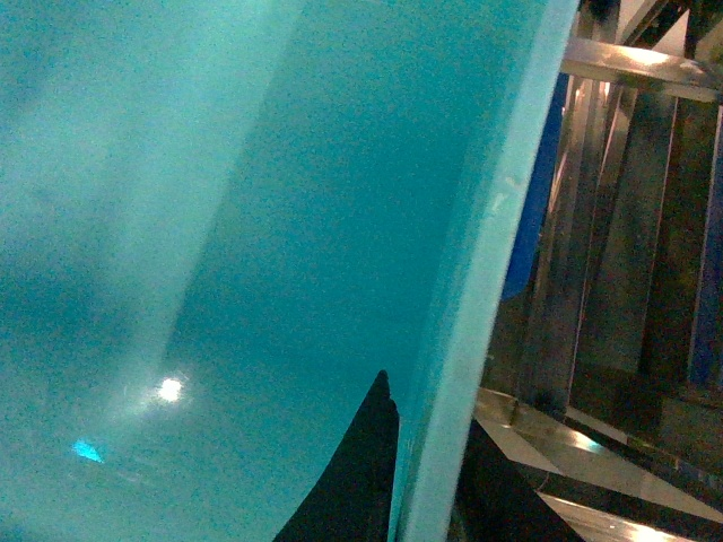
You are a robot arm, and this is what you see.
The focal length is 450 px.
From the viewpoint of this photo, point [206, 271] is 16 centimetres away.
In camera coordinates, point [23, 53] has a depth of 16 centimetres.
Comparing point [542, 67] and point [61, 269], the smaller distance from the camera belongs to point [542, 67].
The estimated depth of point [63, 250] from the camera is 16 centimetres.
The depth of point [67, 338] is 15 centimetres.
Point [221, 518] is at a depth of 14 centimetres.
